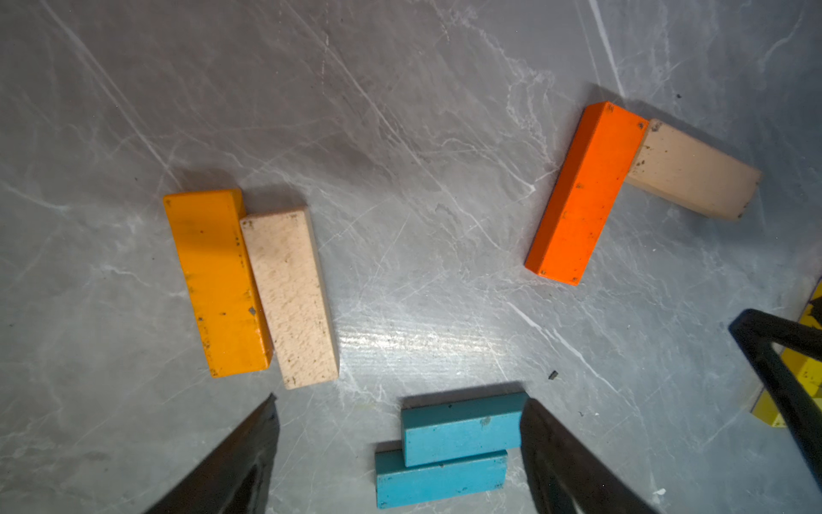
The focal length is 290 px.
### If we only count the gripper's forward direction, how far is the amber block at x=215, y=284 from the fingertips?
5.3 centimeters.

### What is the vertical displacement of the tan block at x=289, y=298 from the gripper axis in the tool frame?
Up: 0.4 centimeters.

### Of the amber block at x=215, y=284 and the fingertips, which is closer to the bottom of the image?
The fingertips.

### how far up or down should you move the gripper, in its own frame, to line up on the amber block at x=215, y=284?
Up: 1.4 centimeters.

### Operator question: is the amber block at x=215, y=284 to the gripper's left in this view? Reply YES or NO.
YES.

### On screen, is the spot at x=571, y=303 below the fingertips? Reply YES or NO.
NO.

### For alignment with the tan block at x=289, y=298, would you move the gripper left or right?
Left.

